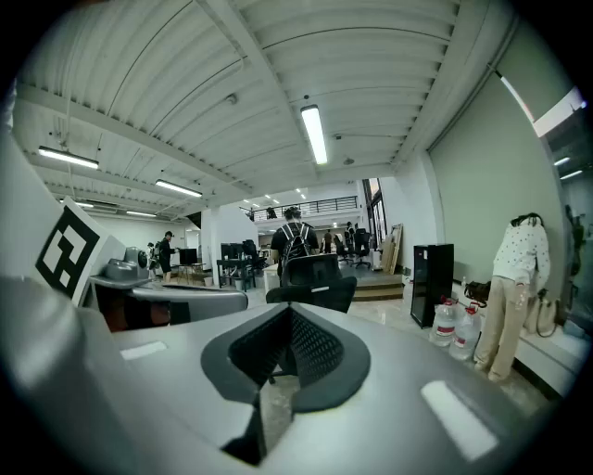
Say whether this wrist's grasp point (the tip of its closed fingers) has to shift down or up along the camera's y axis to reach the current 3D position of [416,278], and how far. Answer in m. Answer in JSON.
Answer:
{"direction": "down", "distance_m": 0.537}

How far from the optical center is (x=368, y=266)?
13.197ft

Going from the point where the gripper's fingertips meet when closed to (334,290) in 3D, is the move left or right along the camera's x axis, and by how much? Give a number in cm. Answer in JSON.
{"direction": "right", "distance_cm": 21.2}

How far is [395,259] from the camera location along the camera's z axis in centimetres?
294.5

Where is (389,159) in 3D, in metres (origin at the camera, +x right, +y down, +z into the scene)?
(2.079, -1.689, 2.517)

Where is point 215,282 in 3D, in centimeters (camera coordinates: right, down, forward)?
(-248.5, 145.7, 388.3)

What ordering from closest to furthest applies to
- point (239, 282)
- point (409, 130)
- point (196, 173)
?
point (409, 130)
point (196, 173)
point (239, 282)

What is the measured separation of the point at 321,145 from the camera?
1.753 metres

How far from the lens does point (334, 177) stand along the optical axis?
10.385 ft

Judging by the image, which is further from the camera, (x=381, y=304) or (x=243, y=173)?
(x=243, y=173)

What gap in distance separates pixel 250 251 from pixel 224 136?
10.417 feet

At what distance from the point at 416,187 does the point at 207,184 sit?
4.602m

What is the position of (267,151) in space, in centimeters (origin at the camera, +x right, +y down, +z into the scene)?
(-49.9, -148.9, 223.9)

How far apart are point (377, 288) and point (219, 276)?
4.132 metres

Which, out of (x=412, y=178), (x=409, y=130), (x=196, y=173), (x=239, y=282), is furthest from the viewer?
(x=239, y=282)

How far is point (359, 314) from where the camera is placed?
6.503 ft

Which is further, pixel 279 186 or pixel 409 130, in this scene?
pixel 279 186

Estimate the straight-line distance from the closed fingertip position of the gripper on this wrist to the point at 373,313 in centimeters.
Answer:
250.9

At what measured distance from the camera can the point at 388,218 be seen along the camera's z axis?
11.934 ft

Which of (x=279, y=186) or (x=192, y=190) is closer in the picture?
(x=192, y=190)

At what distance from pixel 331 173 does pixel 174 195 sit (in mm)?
4252

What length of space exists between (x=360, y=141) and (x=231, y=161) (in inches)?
95.18

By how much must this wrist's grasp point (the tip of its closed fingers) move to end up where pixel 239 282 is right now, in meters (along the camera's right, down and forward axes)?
(-1.488, 1.201, 3.385)

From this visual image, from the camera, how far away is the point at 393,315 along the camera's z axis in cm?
169.2

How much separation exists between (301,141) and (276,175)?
1.434 metres

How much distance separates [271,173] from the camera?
3.058 m

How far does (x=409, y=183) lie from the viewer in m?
2.274
